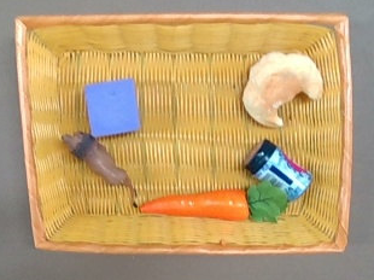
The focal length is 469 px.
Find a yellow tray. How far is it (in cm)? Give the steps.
Pixel: (32, 140)
Opposite edges: (23, 134), (351, 134)
Apparent size = 351 - 23 = 328 px
True size ≈ 39.7 cm
Depth = focal length × true size / apparent size = 469 × 39.7 / 328 = 56.8 cm
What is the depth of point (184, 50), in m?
0.60
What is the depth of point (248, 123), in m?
0.61
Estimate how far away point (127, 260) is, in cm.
64.4
